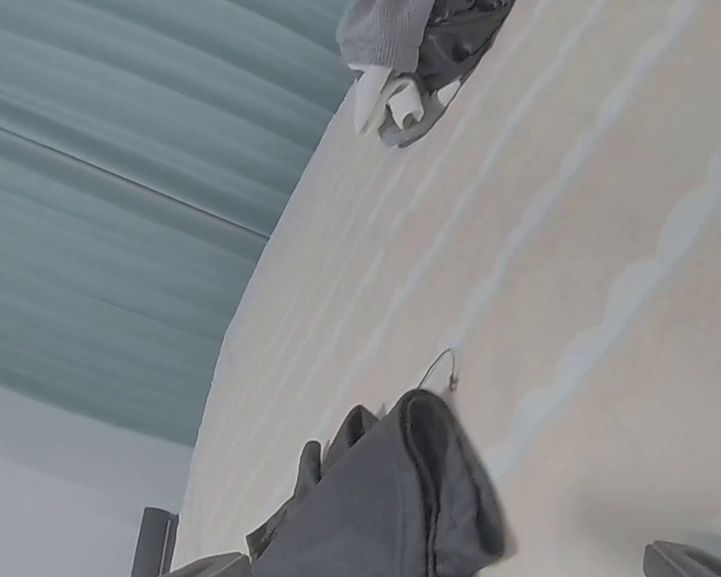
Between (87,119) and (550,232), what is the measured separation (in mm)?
1922

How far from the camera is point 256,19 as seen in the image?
4.649 feet

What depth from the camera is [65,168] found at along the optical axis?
165.7cm

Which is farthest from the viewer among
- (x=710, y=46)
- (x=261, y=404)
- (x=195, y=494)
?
(x=195, y=494)

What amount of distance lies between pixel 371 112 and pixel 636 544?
1.298 ft

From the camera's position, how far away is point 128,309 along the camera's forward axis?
6.794 ft

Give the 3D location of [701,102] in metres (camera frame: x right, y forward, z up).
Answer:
(0.118, 0.121, 0.071)

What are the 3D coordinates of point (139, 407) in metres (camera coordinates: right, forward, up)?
(-1.348, 2.449, -0.676)

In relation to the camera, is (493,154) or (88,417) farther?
(88,417)

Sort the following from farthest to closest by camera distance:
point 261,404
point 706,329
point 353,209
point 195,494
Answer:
point 195,494 → point 261,404 → point 353,209 → point 706,329

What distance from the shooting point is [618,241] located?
13.7 centimetres

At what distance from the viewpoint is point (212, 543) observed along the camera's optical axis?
602 mm

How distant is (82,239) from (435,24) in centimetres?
200.8

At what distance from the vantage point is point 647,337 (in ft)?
0.367

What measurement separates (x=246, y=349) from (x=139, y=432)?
215.9 cm

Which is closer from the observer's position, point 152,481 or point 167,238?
point 167,238

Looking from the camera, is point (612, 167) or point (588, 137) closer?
point (612, 167)

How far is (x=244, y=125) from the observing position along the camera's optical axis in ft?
5.355

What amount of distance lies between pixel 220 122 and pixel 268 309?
109.1 cm

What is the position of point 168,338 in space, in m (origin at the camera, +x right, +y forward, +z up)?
(-0.999, 2.187, -0.238)

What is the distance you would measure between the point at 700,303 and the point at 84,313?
8.104ft

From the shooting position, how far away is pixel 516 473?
139mm

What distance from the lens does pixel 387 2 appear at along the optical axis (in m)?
0.324
